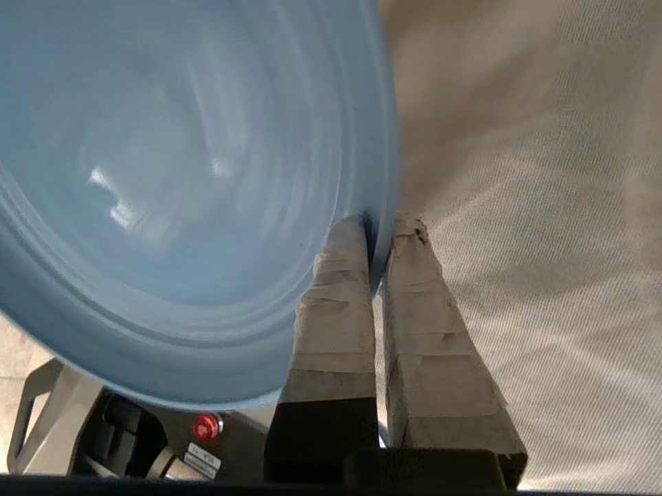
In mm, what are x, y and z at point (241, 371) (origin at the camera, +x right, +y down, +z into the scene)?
(-35, 48, 173)

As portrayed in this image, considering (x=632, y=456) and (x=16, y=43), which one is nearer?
(x=632, y=456)

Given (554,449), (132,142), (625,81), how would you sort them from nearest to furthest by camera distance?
(625,81), (554,449), (132,142)

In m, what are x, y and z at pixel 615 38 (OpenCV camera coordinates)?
(0.073, -0.054, 0.112)

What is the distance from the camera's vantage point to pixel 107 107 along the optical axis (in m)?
0.171

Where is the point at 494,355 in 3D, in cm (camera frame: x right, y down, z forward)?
(5.5, 3.6, 14.7)

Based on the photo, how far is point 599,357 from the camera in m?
0.124

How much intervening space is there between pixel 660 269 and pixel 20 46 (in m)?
0.221

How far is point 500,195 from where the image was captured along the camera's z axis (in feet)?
0.422

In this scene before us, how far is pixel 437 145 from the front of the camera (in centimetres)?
14.1

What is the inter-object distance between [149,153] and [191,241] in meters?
0.037

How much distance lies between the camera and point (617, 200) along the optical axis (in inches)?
4.46

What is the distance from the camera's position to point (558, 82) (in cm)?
11.9

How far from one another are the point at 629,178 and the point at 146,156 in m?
0.163

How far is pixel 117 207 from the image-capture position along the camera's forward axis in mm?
186

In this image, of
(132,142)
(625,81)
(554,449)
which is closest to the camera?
(625,81)

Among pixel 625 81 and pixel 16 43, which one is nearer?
pixel 625 81

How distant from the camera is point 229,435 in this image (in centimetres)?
46.5

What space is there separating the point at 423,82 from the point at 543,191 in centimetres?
5.0

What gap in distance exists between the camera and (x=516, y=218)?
0.128 metres

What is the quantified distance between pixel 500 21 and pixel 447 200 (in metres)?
0.053
